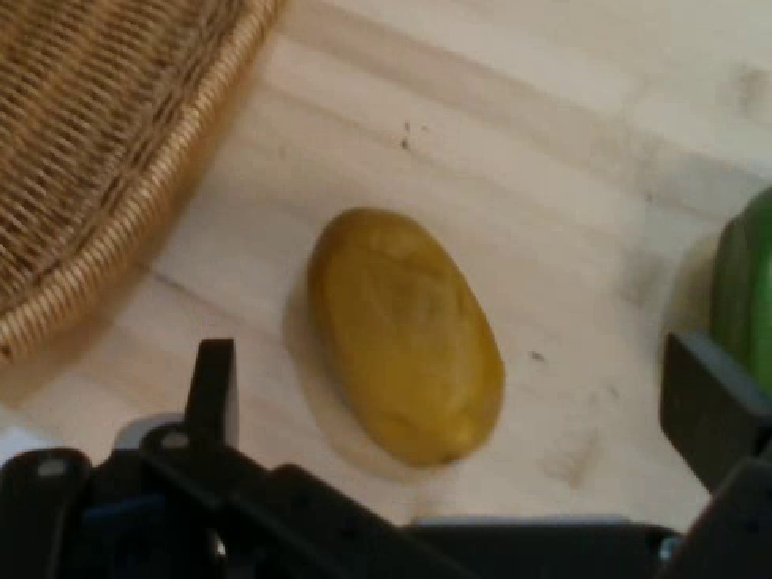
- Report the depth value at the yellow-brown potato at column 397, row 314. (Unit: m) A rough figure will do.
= 0.30
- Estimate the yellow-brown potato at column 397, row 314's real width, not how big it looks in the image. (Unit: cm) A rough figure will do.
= 5
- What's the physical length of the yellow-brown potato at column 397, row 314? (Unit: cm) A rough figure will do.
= 9
